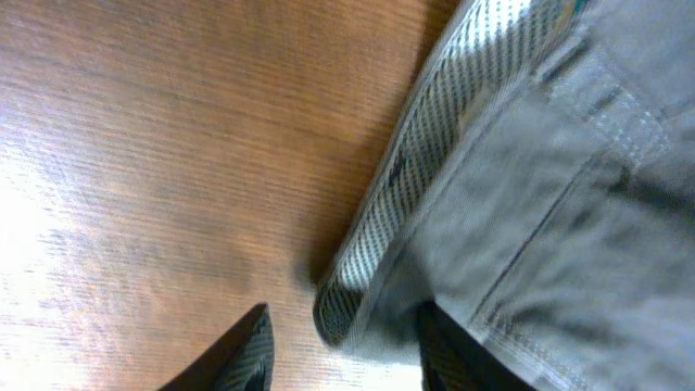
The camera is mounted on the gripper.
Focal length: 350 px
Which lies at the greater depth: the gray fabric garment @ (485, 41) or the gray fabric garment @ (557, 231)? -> gray fabric garment @ (557, 231)
